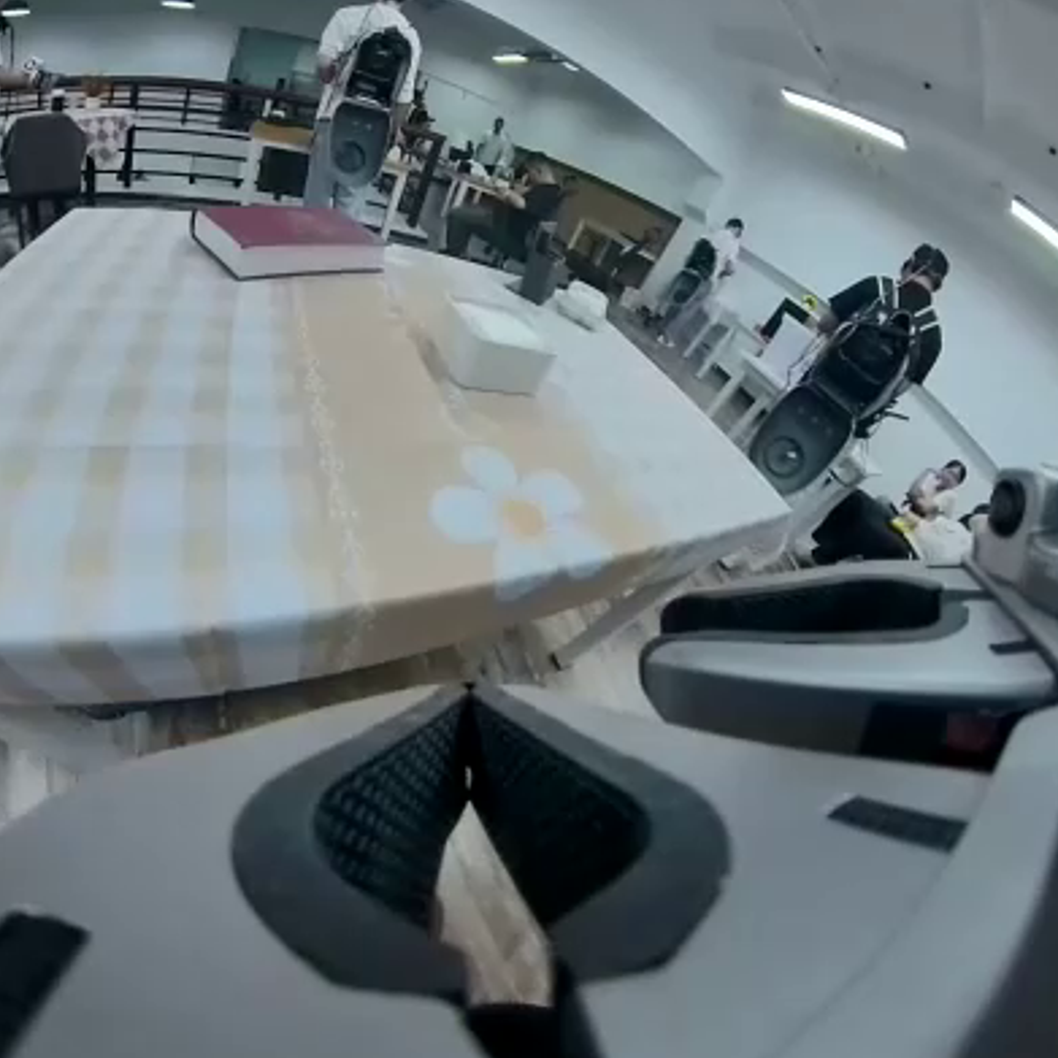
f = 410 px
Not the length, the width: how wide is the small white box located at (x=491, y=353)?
13.7 cm wide.
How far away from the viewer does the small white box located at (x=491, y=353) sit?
That's 43.7 cm.
